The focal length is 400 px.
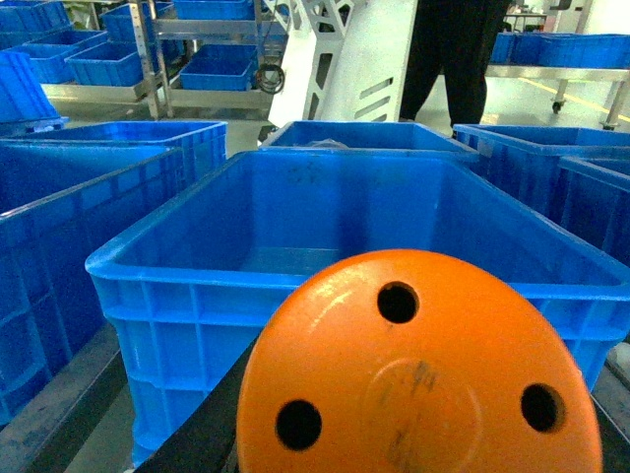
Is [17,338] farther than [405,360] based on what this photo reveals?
Yes

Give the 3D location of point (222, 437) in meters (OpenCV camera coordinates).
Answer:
(-0.017, 0.032, 0.066)

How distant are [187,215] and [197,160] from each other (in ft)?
1.718

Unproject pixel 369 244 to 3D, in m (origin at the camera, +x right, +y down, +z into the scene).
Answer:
(0.078, -0.001, 0.639)

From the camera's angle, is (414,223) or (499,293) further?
(414,223)

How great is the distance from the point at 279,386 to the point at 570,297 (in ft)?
0.649

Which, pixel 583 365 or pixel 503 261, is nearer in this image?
pixel 583 365

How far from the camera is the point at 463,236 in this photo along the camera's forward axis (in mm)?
494

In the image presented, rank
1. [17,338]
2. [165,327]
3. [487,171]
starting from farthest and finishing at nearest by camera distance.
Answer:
[487,171] > [17,338] > [165,327]

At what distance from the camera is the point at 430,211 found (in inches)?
24.01

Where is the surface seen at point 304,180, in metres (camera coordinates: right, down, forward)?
(-0.025, -0.099, 0.605)

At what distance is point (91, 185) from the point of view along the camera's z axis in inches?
15.76

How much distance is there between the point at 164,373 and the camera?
0.239 m

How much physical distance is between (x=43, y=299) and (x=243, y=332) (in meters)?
0.220

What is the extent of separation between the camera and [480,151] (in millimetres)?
845

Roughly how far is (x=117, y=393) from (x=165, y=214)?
7.18 inches

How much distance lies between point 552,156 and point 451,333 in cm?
66.1

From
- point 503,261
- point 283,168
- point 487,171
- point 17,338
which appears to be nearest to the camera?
point 17,338

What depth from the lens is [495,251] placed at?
1.297 ft

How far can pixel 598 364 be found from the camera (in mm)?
239

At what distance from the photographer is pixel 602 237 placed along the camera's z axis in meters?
0.516

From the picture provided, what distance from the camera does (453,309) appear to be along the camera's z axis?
0.069 m

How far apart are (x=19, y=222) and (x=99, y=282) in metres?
0.150
